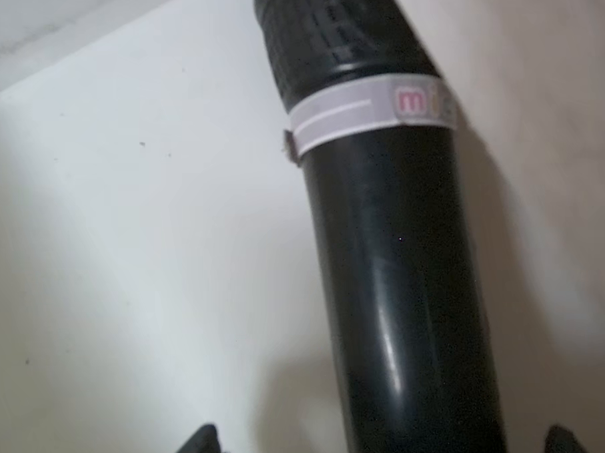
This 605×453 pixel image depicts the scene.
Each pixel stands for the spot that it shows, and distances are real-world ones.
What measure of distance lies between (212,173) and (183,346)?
4.3 centimetres

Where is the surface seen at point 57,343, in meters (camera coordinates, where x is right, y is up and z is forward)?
(-0.061, -0.028, 0.130)

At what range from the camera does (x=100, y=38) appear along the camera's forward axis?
13.0cm

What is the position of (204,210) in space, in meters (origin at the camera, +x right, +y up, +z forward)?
(-0.025, 0.004, 0.125)

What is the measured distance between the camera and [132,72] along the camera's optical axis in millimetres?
129

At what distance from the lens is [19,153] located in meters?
0.13

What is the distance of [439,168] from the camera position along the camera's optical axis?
0.08 metres

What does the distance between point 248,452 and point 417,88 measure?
0.319 ft

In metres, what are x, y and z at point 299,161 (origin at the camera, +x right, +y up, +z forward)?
(0.000, 0.012, 0.089)

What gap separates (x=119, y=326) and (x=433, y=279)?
0.09 meters

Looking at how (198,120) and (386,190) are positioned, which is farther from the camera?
(198,120)

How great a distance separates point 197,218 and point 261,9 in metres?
0.06

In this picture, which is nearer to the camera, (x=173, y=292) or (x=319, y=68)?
(x=319, y=68)

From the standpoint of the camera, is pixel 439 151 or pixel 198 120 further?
pixel 198 120

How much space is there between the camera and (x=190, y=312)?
12.6 cm

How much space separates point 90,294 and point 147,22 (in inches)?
2.73

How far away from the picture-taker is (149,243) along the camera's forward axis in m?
0.13

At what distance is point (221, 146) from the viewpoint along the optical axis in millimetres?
125

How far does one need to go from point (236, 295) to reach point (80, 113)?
62 millimetres

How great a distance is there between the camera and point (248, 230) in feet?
0.41

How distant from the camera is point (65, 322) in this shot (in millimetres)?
130
